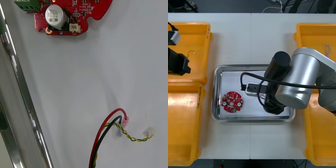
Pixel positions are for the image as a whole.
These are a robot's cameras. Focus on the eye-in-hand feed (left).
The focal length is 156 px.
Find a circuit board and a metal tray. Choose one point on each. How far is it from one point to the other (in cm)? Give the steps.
Circuit board: pixel (84, 11), depth ≈ 13.2 cm
Metal tray: pixel (23, 151), depth ≈ 15.5 cm
Offset across the image ≈ 14.1 cm
Depth offset = 15.5 - 13.2 = 2.3 cm
Straight-line distance = sqrt(offset across the image^2 + depth offset^2) = sqrt(14.1^2 + 2.3^2) = 14.3 cm
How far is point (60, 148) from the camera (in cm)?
17.7
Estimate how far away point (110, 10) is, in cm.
14.2
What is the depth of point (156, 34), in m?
0.14
